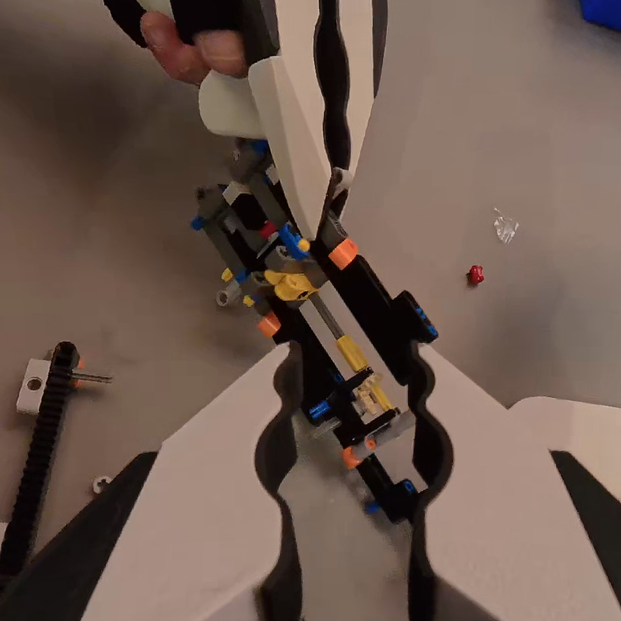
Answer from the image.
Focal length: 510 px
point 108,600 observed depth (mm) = 64
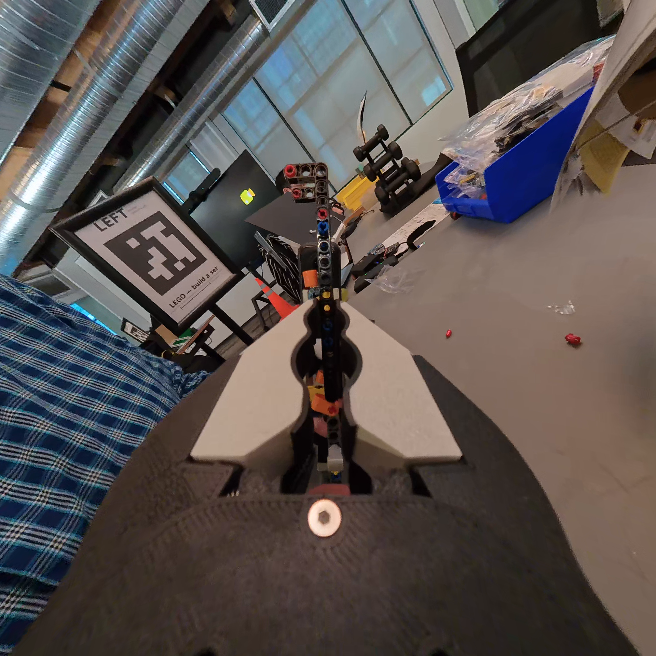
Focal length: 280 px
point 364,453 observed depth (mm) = 71
